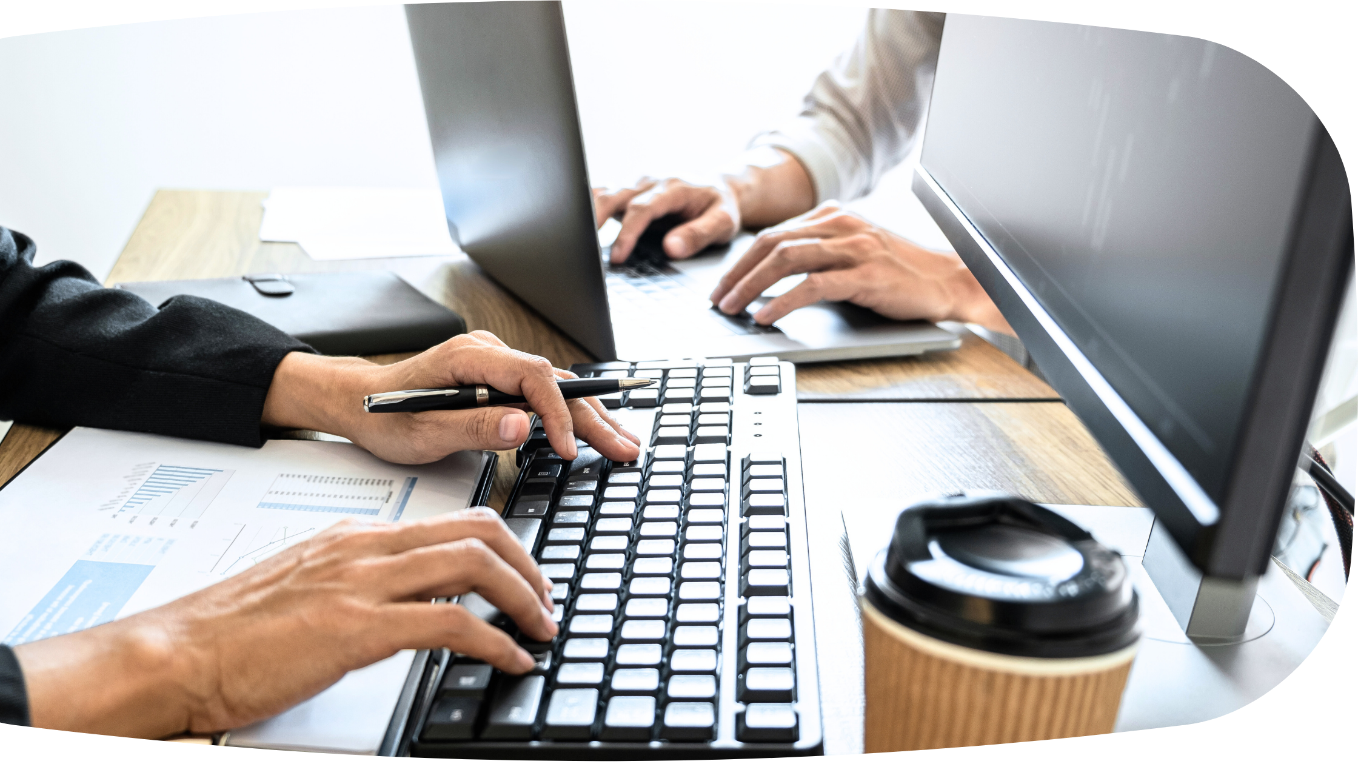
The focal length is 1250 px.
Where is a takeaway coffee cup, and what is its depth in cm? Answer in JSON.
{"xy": [993, 627], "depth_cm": 38.8}
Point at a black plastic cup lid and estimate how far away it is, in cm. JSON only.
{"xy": [1004, 578], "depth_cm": 39.8}
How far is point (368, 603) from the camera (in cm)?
51.1
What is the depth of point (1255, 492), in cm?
42.3
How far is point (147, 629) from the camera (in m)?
0.508
